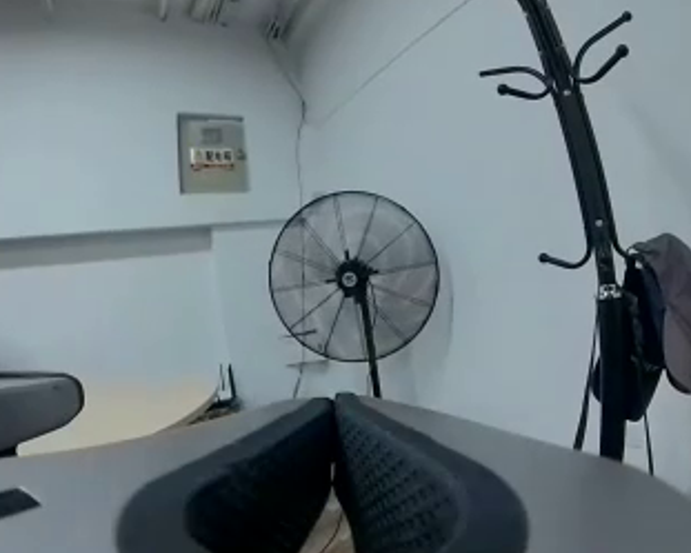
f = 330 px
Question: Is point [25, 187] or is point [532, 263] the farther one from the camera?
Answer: Point [25, 187]

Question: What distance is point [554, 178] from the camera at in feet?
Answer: 3.6 ft

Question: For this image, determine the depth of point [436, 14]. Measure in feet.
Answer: 4.3 ft

